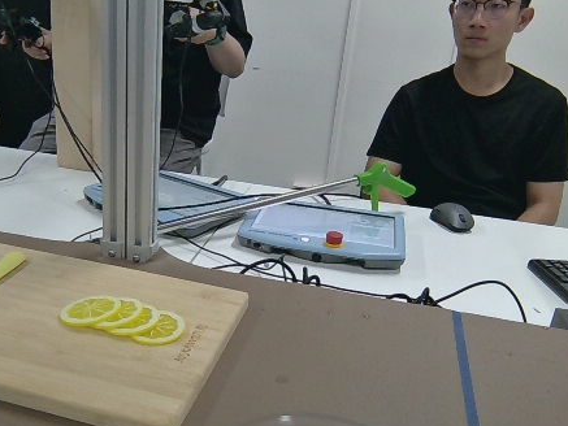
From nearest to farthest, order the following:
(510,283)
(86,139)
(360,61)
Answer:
(510,283) < (86,139) < (360,61)

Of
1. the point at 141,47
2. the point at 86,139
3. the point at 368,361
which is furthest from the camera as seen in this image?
the point at 86,139

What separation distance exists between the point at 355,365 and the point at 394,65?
2.061 m

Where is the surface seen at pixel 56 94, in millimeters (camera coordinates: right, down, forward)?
(-519, -272, 1356)

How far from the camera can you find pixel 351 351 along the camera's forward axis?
609mm

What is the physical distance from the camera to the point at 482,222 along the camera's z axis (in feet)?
4.362

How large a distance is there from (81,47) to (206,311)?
914 mm

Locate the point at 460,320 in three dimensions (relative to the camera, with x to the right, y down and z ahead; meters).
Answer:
(0.201, 0.123, 0.696)

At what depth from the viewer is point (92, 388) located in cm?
48.0

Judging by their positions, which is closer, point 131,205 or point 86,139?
point 131,205

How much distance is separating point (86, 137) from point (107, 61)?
769 millimetres

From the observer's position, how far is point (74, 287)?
0.634 metres

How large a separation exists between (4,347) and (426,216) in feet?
3.281

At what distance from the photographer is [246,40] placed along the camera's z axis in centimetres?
176.6

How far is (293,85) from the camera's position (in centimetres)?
256.2

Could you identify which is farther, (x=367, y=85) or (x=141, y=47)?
(x=367, y=85)

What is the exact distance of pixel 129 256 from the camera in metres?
0.728

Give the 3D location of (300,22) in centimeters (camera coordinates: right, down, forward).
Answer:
(6.6, -76.7, 248.0)

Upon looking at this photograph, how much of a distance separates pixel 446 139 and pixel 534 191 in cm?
25.9

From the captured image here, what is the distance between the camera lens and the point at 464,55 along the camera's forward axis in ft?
5.185

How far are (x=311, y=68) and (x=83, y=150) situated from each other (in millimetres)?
1359

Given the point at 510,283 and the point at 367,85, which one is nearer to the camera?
the point at 510,283

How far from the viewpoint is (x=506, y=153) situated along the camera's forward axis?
5.217 feet
